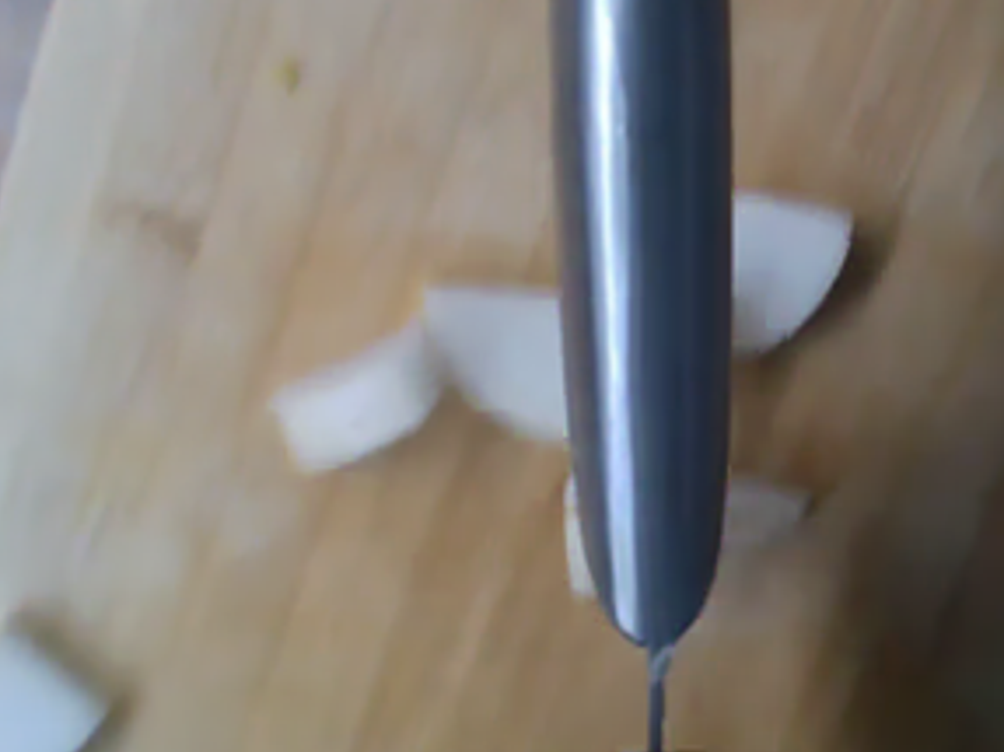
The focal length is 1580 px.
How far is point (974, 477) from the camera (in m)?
0.30
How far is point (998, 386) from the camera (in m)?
0.29
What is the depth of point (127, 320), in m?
0.30
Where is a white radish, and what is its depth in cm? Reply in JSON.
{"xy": [351, 407], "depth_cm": 28.6}
